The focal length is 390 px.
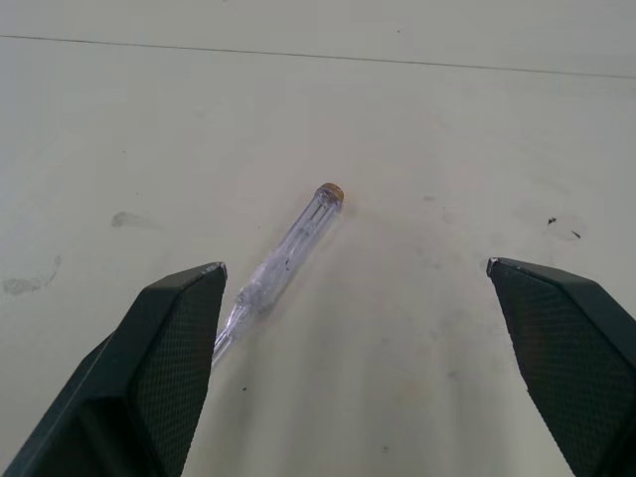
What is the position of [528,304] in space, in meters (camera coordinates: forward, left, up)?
(0.084, -0.046, -0.014)

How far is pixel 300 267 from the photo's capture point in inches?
6.94

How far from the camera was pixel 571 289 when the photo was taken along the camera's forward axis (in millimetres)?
72

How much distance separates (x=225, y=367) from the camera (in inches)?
5.84

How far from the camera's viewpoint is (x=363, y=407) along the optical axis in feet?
0.452

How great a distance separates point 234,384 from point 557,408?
0.352 ft

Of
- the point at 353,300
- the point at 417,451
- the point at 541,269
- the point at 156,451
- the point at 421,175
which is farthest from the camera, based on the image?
the point at 421,175

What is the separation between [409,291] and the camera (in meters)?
0.167

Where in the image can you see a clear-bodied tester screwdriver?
(289, 253)

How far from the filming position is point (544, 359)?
78mm

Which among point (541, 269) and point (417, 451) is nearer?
point (541, 269)

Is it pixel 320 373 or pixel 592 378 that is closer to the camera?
pixel 592 378

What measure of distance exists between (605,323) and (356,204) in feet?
0.469

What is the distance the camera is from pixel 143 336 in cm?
6.2

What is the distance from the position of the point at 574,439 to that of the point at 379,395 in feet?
0.256

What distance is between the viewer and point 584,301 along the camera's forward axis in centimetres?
6.9

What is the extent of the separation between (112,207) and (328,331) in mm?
133

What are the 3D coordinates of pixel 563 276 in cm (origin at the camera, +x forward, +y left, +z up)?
(7.8, -4.9, -0.7)
